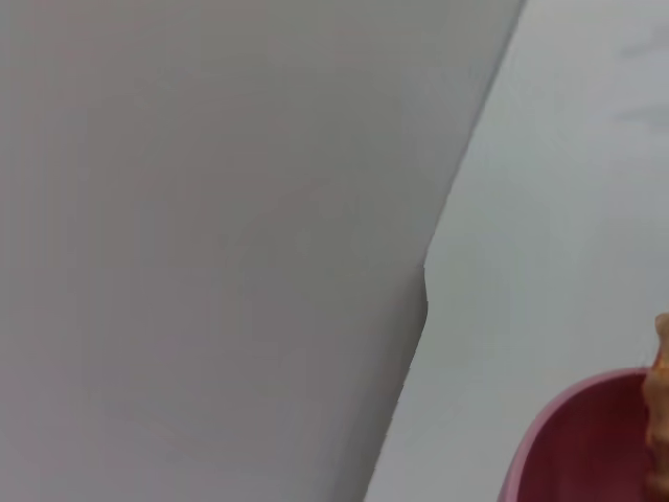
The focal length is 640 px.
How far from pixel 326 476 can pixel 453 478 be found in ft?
0.316

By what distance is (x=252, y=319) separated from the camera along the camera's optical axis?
401mm

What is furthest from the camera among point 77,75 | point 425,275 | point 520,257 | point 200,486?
point 425,275

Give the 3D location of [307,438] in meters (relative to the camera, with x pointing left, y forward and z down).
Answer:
(0.013, 0.433, 0.126)

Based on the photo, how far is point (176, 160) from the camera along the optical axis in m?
0.365

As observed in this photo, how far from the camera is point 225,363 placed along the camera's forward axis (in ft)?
1.279

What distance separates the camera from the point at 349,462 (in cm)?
45.9

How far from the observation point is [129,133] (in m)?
0.347

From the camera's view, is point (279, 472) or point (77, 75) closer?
point (77, 75)

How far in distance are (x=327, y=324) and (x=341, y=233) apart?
6.4 centimetres

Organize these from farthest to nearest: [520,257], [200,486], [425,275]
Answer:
1. [425,275]
2. [520,257]
3. [200,486]

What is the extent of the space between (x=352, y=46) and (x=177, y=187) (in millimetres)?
170

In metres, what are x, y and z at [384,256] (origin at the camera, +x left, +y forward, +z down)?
(-0.042, 0.475, 0.002)

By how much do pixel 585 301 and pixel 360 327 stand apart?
0.506 feet

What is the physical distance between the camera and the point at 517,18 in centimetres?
57.1

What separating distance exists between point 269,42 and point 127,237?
15.4 centimetres

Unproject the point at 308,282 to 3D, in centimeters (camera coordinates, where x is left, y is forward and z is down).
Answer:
(1.3, 43.0, 2.0)

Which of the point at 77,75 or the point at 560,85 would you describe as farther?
the point at 560,85

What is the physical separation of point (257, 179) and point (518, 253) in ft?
0.607

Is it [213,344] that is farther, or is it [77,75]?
[213,344]

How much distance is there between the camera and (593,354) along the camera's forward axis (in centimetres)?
36.5

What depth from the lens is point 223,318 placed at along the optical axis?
1.272ft

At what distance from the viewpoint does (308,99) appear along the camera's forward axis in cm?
42.4
